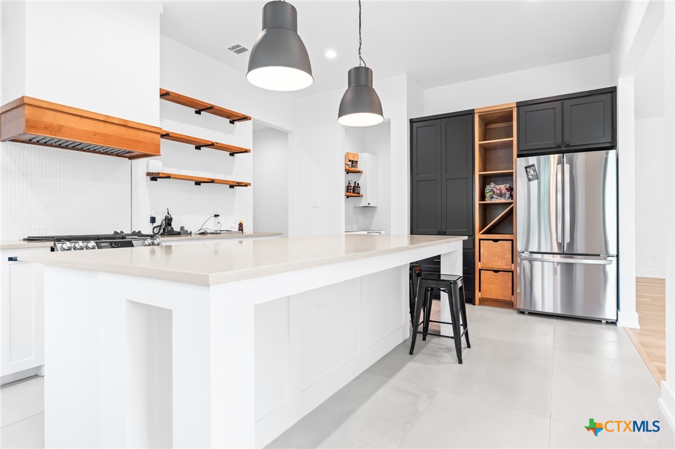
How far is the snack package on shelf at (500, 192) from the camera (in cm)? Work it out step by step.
Edge pixels: (484, 192), (513, 192)
True span ≈ 36.6 cm
Apparent span = 513 - 484 = 29 px
Focal length ≈ 370 px
Depth = focal length · true span / apparent span = 370 · 36.6 / 29 = 467.0 cm
